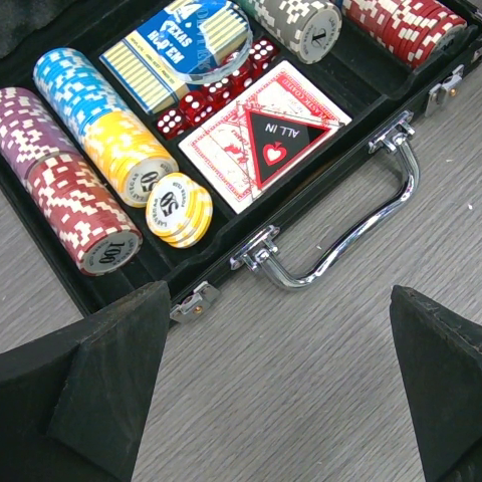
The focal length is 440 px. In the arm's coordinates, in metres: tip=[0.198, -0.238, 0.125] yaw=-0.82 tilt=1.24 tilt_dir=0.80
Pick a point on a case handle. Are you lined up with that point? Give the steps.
Case handle: at (255, 256)
Spot straight below the gripper: (305, 342)
Error right in the image ≈ -0.024 m
Error up in the image ≈ 0.042 m
Image right, in the arm's axes = (cos(yaw), sin(yaw)) = (cos(-0.82), sin(-0.82)) = (0.682, -0.731)
Image up, in the arm's axes = (-sin(yaw), cos(yaw)) = (0.731, 0.682)
Move = error right × image right + error up × image up = -0.024 × (0.682, -0.731) + 0.042 × (0.731, 0.682) = (0.014, 0.046) m
New position = tip + move = (0.198, -0.238) + (0.014, 0.046) = (0.212, -0.192) m
Length of the move = √(0.014² + 0.046²) = 0.048 m
Lined up (within 0.02 m)? 0.048 ≥ 0.02, so no
